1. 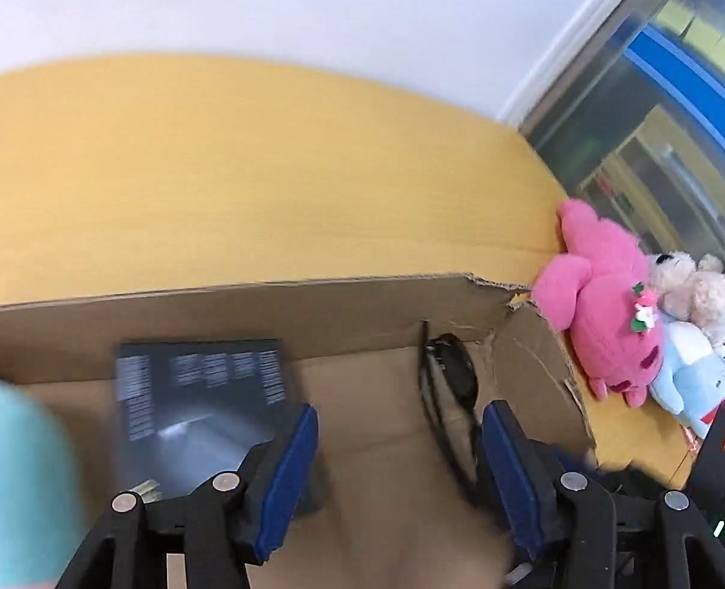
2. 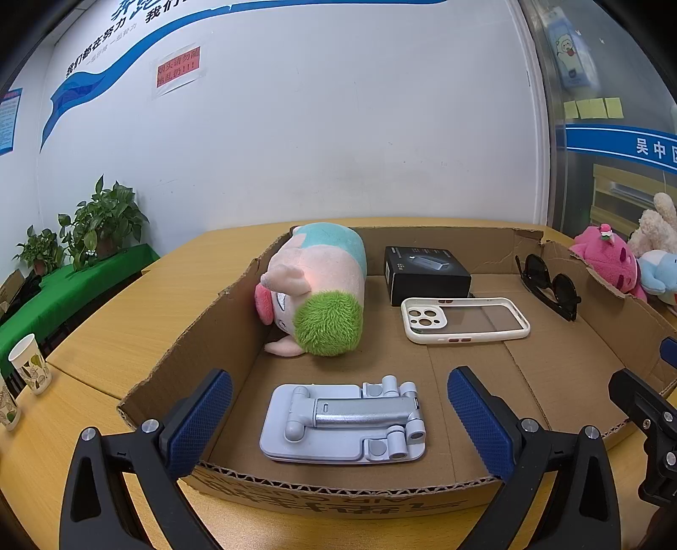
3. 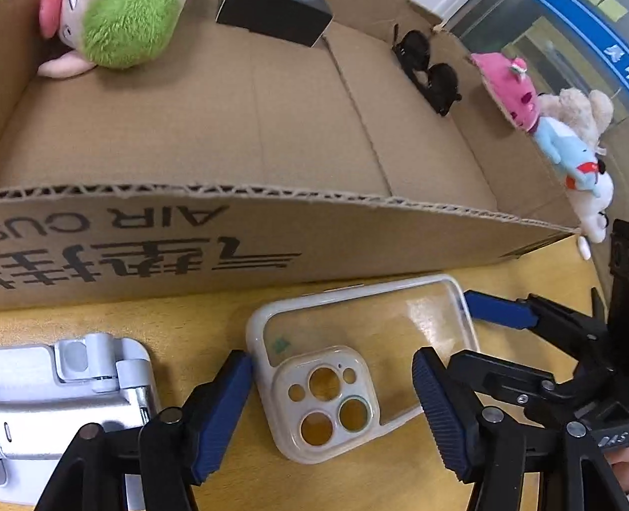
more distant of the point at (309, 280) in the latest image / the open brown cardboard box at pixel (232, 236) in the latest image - the point at (309, 280) in the latest image
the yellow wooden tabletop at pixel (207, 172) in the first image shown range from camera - 32.5 centimeters
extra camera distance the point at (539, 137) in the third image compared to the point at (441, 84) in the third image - 13.3 centimeters
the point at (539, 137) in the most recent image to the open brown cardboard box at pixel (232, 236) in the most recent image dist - 59.6 centimeters
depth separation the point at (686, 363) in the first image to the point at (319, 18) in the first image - 12.9 centimeters
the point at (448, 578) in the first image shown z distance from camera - 19.3 centimeters
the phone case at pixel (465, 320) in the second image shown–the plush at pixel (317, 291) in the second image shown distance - 18.0 centimeters
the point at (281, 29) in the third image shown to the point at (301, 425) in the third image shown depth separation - 11.1 centimeters
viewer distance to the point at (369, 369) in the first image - 26.6 centimeters
